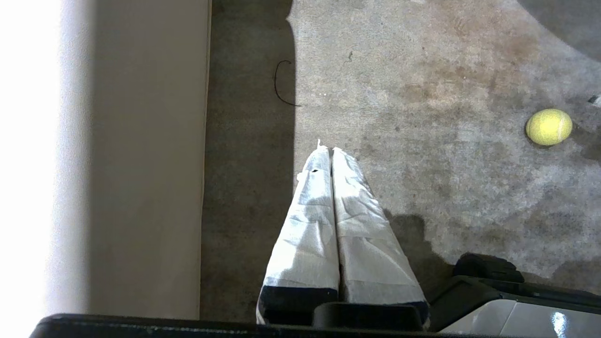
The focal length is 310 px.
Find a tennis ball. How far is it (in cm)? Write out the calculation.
Pixel: (548, 126)
Endpoints: (543, 110), (554, 144)
Apparent span = sqrt((554 - 543)^2 + (144 - 110)^2) = 36 px
Actual span ≈ 6.7 cm
Depth = focal length * actual span / apparent span = 310 * 6.7 / 36 = 57.7 cm
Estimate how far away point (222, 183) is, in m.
0.600
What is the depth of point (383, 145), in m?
0.599
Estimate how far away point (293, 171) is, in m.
0.599
